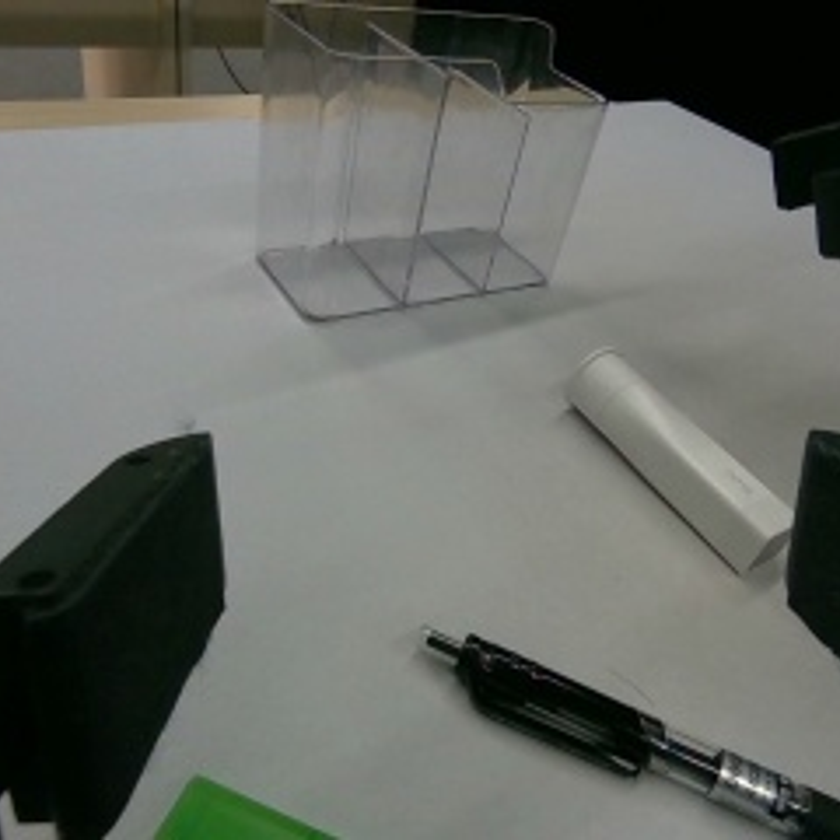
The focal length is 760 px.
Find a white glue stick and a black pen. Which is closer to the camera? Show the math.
White glue stick: at (733, 512), depth ~ 23.1 cm
Black pen: at (544, 705), depth ~ 18.0 cm
Comparison: 18.0 < 23.1
Closer: black pen
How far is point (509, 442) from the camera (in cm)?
26.4
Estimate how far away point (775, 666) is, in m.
0.211
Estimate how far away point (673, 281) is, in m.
0.392
